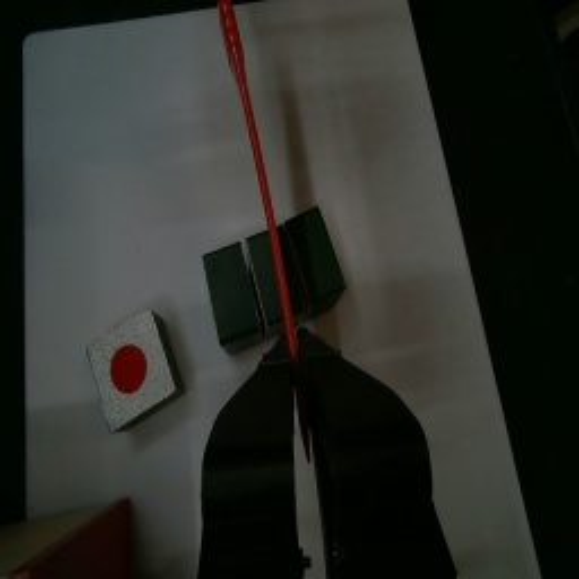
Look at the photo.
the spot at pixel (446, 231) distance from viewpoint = 7.8 in
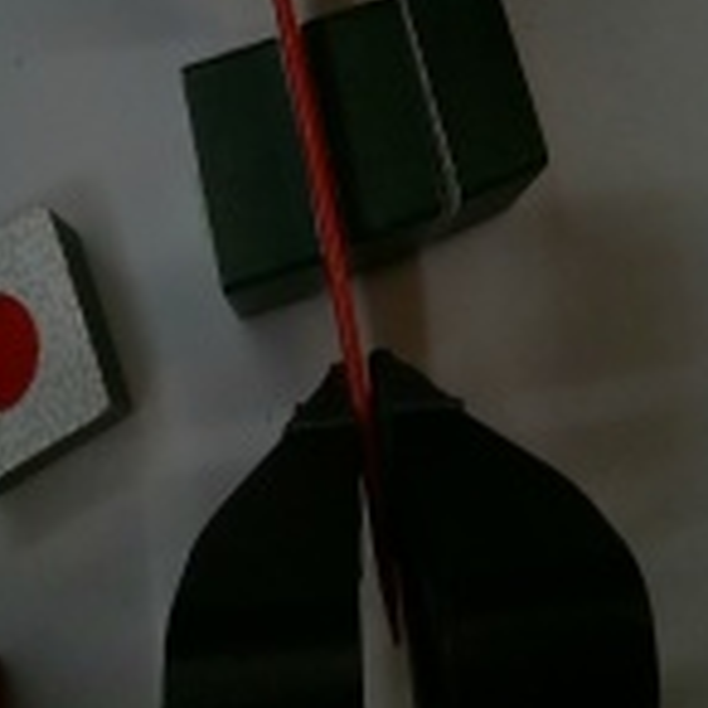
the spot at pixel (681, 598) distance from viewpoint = 6.3 in
